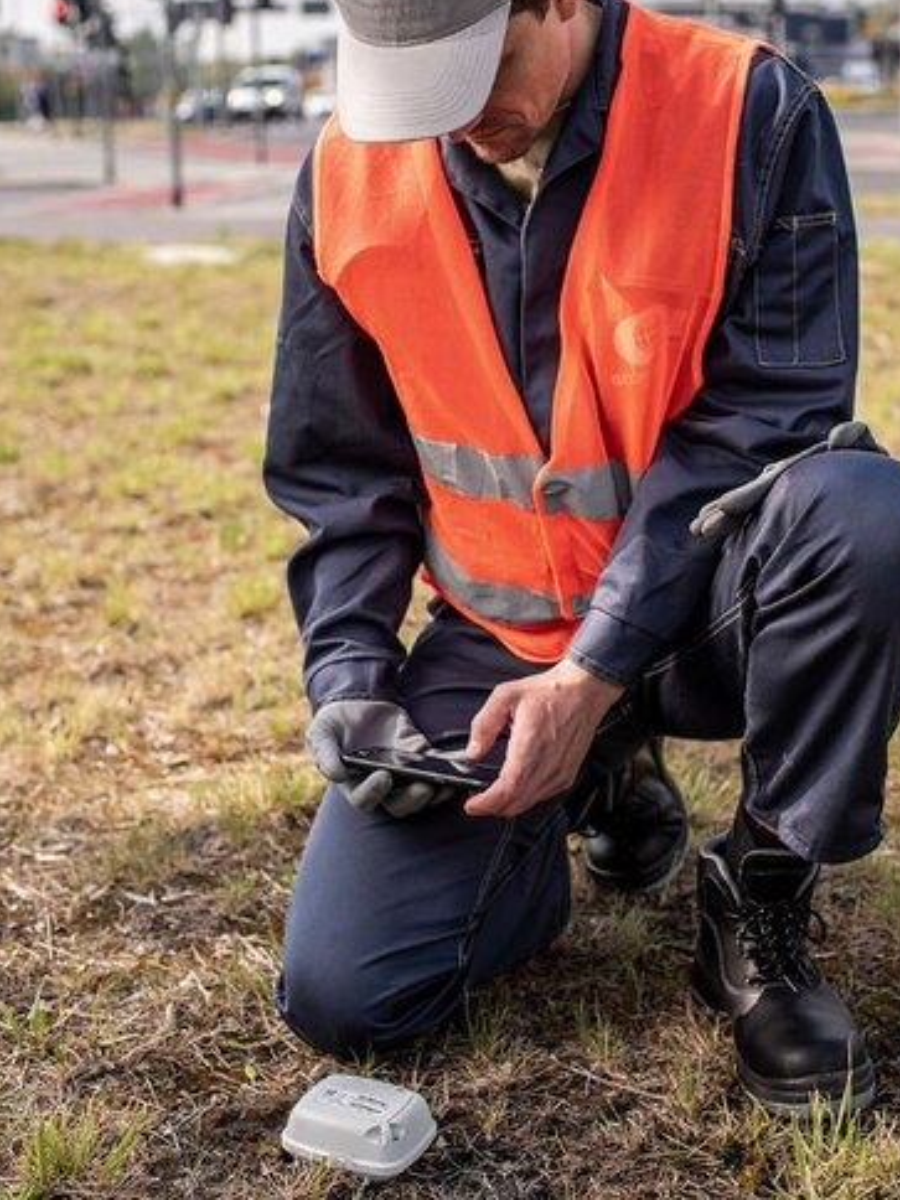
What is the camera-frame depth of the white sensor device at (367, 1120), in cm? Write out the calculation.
Edge pixels: (293, 1105), (433, 1143)
True span across the line of sight ≈ 16.4 cm
Span in the image = √((433 − 293)² + (1143 − 1105)²) = 145 px
Focal length ≈ 1820 px
Distance from the camera = focal length × true span / span in the image = 1820 × 16.4 / 145 = 205.8 cm
